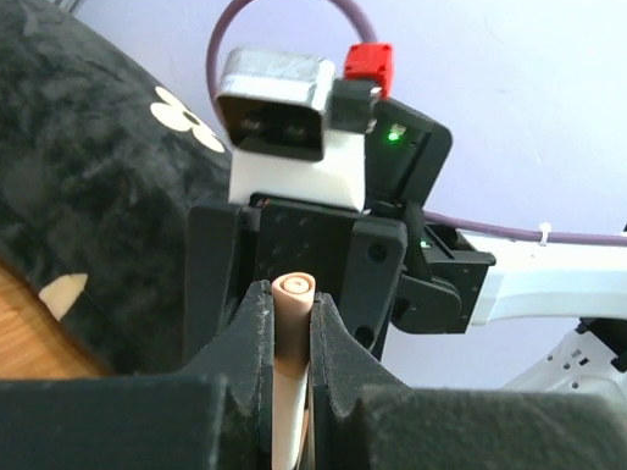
Q: Depth reading at the spot at [299, 28]? Report lengths in cm.
A: Maybe 70 centimeters.
Q: Distance of the spot at [526, 122] from the lens? Report lengths in cm.
A: Its depth is about 68 centimeters.
Q: Can you tell how far the spot at [415, 261] is from the camera? Report lengths in cm.
A: 28 centimeters from the camera.
Q: Range to the spot at [129, 72]? Report lengths in cm.
A: Close to 53 centimeters.
Q: Estimate the distance from the camera to the spot at [15, 214]. Report lengths in cm.
A: The depth is 43 centimeters.
